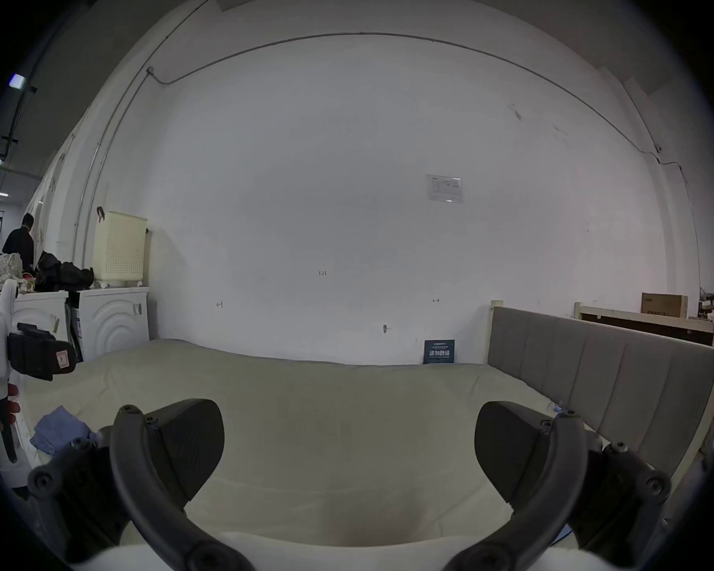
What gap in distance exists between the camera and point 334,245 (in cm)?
119.0

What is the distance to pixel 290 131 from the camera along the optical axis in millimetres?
1198

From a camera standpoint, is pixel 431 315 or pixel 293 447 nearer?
pixel 293 447

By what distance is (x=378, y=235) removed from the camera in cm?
118.4

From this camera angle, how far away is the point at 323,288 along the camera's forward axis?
119.0 centimetres

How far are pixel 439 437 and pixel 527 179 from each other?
162.8 centimetres

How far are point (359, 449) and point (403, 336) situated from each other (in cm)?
77.1

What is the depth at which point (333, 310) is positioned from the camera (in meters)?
1.187

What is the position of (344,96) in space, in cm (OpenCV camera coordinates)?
(-7.8, -129.0, 118.6)

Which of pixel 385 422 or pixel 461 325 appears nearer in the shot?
pixel 385 422

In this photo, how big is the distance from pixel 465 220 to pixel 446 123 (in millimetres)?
702

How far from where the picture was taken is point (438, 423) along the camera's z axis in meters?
0.557

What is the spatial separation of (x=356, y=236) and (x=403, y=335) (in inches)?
23.09

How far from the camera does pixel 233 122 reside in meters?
1.214

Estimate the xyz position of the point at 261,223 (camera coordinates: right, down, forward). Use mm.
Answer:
(-551, -361, 1202)

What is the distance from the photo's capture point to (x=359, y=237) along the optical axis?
46.70 inches

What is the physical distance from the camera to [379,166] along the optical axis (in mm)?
1184

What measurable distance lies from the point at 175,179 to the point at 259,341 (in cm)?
139.9

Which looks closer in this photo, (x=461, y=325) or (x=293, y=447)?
(x=293, y=447)

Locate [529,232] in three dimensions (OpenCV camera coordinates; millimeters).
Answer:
(1105, -350, 1153)

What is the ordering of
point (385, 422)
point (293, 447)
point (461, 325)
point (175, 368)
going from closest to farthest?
point (293, 447)
point (385, 422)
point (175, 368)
point (461, 325)

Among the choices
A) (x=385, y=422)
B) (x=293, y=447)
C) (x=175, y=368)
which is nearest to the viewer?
(x=293, y=447)
